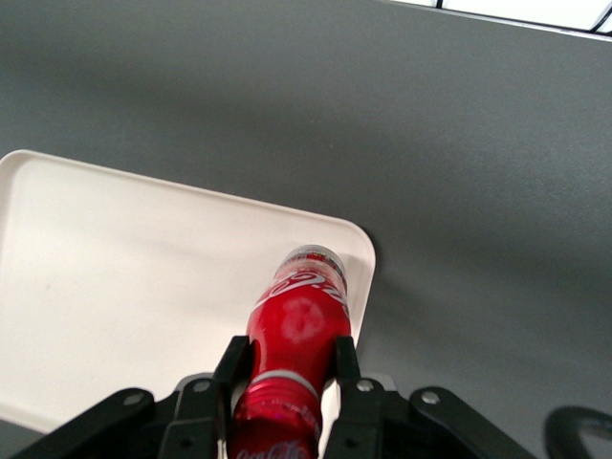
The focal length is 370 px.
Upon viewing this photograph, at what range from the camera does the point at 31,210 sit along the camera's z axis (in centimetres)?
35.8

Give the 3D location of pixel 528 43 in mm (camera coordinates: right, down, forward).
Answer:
(177, -152, 296)

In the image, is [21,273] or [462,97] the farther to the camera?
[21,273]

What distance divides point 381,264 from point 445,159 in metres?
0.103

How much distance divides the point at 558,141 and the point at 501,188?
58mm

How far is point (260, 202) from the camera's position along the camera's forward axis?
1.067ft

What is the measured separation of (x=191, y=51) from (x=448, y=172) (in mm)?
252

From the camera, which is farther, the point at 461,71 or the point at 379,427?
the point at 461,71

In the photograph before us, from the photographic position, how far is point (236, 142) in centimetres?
32.9

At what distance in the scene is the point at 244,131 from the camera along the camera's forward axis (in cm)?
32.8

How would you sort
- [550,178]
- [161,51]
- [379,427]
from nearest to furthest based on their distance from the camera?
[379,427] < [550,178] < [161,51]

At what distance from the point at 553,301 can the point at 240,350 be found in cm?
27.7

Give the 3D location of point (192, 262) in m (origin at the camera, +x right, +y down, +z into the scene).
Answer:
(-0.107, 0.030, 0.336)

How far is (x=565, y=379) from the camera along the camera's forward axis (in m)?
0.298

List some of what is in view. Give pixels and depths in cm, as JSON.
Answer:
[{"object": "tray", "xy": [116, 277], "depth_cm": 34.7}, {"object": "coke bottle", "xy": [295, 337], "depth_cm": 14.0}]

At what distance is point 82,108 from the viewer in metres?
0.349

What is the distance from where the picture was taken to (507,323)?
0.994ft

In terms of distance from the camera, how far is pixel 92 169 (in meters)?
0.348
